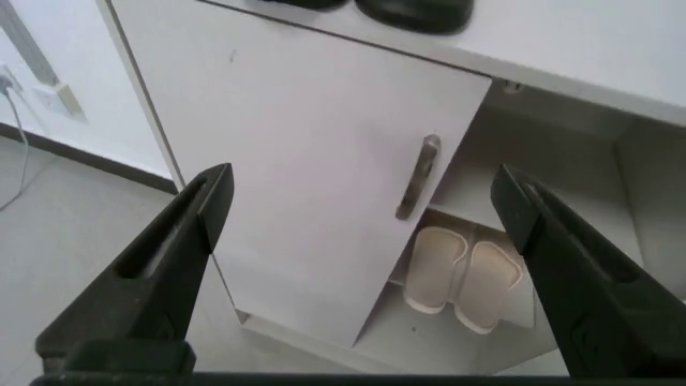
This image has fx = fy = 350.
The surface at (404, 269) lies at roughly 57.6 cm from the camera.
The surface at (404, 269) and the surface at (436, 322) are 22.3 cm apart.
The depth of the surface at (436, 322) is 72.1 cm.
